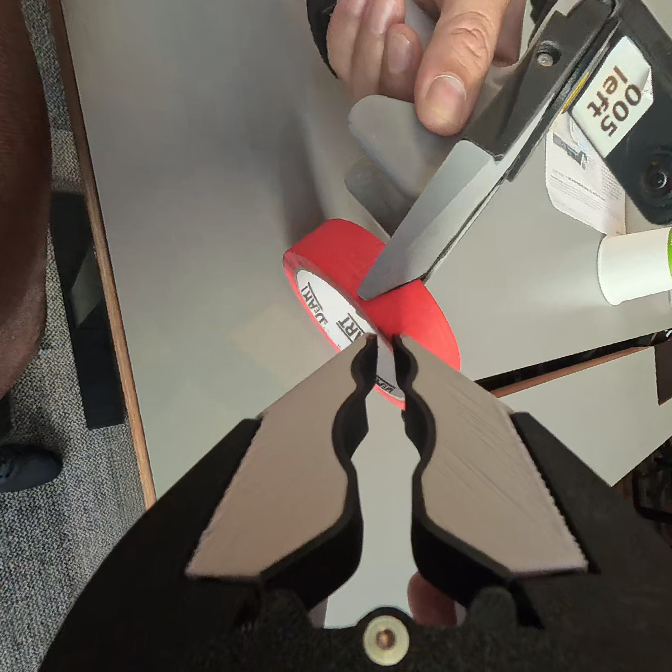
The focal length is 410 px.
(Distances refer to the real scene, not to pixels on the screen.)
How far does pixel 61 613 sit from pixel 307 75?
1.24 metres

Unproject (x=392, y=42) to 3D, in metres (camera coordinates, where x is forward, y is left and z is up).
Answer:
(0.178, -0.025, 0.117)

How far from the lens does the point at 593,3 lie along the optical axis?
0.15 meters

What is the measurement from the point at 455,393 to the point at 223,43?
219mm

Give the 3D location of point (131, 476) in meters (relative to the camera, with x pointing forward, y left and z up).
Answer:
(1.080, 0.509, -0.368)

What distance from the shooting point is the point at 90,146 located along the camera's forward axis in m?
0.19

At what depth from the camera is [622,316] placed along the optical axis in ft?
1.65

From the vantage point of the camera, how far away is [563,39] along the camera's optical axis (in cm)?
14.0

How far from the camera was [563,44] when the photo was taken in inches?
5.48

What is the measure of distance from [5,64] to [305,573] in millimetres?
182

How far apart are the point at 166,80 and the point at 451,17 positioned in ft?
0.42

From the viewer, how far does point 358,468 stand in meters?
0.25

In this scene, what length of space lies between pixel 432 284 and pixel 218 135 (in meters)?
0.16

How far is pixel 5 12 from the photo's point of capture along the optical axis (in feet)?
0.51

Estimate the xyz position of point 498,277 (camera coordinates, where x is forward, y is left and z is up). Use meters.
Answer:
(0.347, -0.144, 0.048)

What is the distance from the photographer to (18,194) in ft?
0.54

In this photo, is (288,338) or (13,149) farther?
(288,338)

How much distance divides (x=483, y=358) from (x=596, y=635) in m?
0.30

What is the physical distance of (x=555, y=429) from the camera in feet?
1.26
